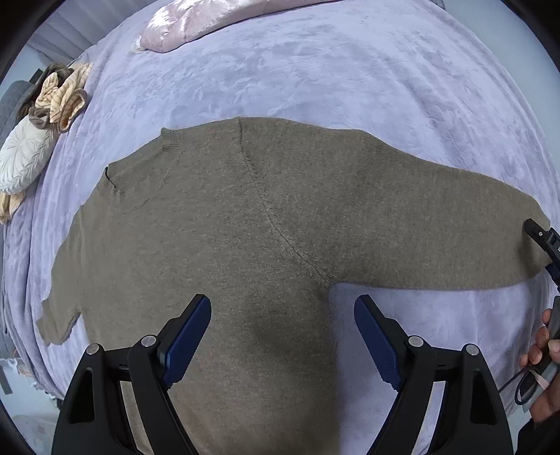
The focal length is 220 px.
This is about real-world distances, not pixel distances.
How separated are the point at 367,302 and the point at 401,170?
0.129 metres

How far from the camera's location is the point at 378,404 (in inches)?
5.47

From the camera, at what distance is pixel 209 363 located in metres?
0.169

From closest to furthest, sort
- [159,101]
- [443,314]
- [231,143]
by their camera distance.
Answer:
[443,314]
[231,143]
[159,101]

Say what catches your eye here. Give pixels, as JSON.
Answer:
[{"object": "pink pillow", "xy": [196, 21]}]

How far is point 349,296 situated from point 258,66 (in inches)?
10.69

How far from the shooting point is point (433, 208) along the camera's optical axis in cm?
15.1

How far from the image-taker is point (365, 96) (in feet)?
0.569

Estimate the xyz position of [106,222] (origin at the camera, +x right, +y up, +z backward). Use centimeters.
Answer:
(-22.9, 2.3, -22.2)

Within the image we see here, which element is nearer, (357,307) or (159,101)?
(357,307)

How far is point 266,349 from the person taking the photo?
0.529ft

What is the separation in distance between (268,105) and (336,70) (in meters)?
0.093

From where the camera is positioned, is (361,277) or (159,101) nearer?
(361,277)

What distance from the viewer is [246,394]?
0.159 m

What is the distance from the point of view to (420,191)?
15.5 cm

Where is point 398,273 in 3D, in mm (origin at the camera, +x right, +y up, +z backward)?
(96, -26, -152)

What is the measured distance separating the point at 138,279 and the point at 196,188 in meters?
0.117

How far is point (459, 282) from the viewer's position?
13.7cm
